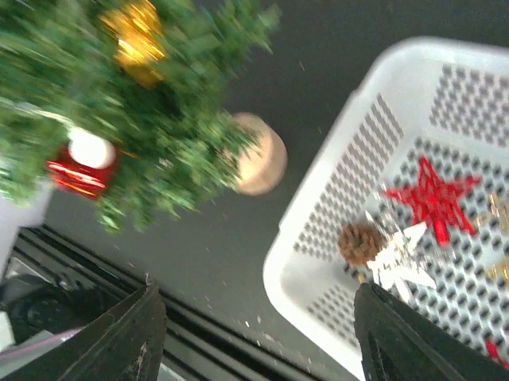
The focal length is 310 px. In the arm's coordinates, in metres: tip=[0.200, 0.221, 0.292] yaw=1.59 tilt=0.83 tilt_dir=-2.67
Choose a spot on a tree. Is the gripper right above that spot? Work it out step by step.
Tree: at (64, 78)
Spot straight below the gripper: (370, 284)
Offset right in the picture ≈ -0.094 m
Offset up in the picture ≈ 0.098 m
Picture right, in the arm's axes = (cos(yaw), sin(yaw)) = (cos(1.59), sin(1.59)) = (-0.019, 1.000)
Picture up, in the arm's axes = (-sin(yaw), cos(yaw)) = (-1.000, -0.019)
Move = offset right × picture right + offset up × picture up = -0.094 × (-0.019, 1.000) + 0.098 × (-1.000, -0.019) = (-0.096, -0.096) m
Goal = tip + move = (0.200, 0.221) + (-0.096, -0.096) = (0.104, 0.125) m
Distance to move = √((-0.096)² + (-0.096)²) = 0.136 m
Lined up (within 0.02 m)? 0.136 ≥ 0.02, so no
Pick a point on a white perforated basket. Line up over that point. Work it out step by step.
White perforated basket: at (432, 98)
Spot straight below the gripper: (370, 284)
Offset right in the picture ≈ 0.080 m
Offset up in the picture ≈ 0.171 m
Picture right, in the arm's axes = (cos(yaw), sin(yaw)) = (cos(1.59), sin(1.59)) = (-0.019, 1.000)
Picture up, in the arm's axes = (-sin(yaw), cos(yaw)) = (-1.000, -0.019)
Move = offset right × picture right + offset up × picture up = 0.080 × (-0.019, 1.000) + 0.171 × (-1.000, -0.019) = (-0.173, 0.077) m
Goal = tip + move = (0.200, 0.221) + (-0.173, 0.077) = (0.027, 0.298) m
Distance to move = √((-0.173)² + 0.077²) = 0.189 m
Lined up before the move (within 0.02 m)? 0.189 ≥ 0.02, so no
